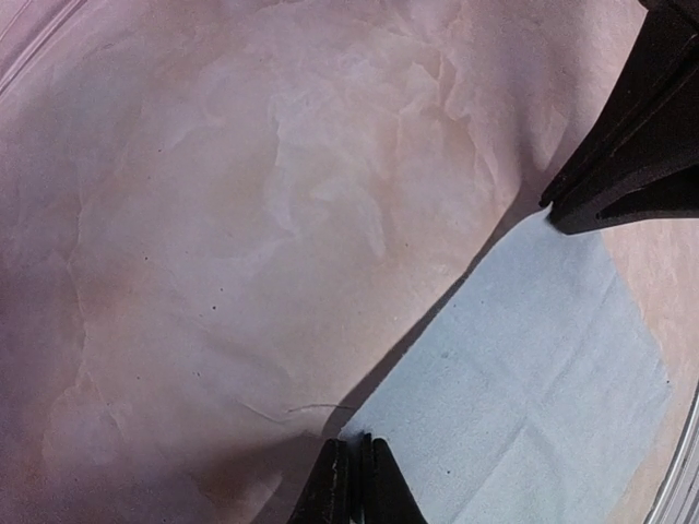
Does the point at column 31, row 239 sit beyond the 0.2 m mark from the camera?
nope
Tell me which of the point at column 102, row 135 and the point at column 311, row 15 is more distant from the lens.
point at column 311, row 15
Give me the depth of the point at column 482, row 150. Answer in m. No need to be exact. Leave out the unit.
0.12
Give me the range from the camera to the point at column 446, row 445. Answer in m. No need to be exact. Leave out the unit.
0.11
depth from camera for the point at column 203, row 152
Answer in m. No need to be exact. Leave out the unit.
0.10
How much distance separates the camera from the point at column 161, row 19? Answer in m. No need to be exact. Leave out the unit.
0.10
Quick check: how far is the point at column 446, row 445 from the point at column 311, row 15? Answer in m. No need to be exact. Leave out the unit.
0.15
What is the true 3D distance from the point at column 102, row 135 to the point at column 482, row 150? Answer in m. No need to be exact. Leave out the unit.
0.12
